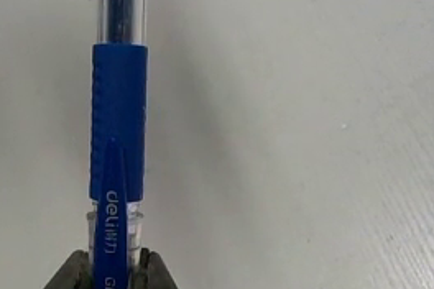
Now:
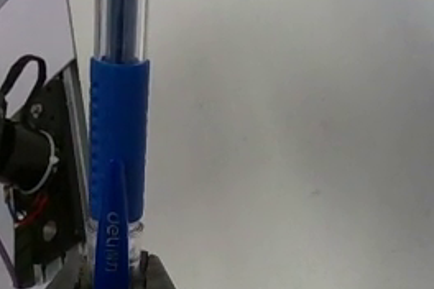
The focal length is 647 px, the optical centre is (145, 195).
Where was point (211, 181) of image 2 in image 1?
[48, 157]
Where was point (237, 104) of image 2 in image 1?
[77, 92]
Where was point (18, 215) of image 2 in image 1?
out of view
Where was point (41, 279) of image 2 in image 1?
out of view
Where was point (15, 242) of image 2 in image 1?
out of view
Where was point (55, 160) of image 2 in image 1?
out of view
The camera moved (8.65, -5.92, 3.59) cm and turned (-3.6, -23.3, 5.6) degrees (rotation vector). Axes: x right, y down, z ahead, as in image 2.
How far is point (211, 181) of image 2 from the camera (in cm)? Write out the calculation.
In image 1: (48, 157)
Lens distortion: small
Corrected for the turn = (48, 157) rotated by (3.6, 23.3, -5.6) degrees = (310, 111)
Disparity in x = 310 - 211 = 99 px
Pixels from centre = 310 - 145 = 165 px
Depth = (focal length · move right - pixels from centre · move ahead) / disparity = (647 · 8.65 - 165 · 3.59) / 99 = (5596.55 - 592.35) / 99 = 5004.2 / 99 = 50.5 cm
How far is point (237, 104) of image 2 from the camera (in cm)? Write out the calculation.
In image 1: (77, 92)
Lens distortion: small
Corrected for the turn = (77, 92) rotated by (3.6, 23.3, -5.6) degrees = (334, 39)
Disparity in x = 334 - 237 = 97 px
Pixels from centre = 334 - 145 = 189 px
Depth = (focal length · move right - pixels from centre · move ahead) / disparity = (647 · 8.65 - 189 · 3.59) / 97 = (5596.55 - 678.51) / 97 = 4918.04 / 97 = 50.7 cm
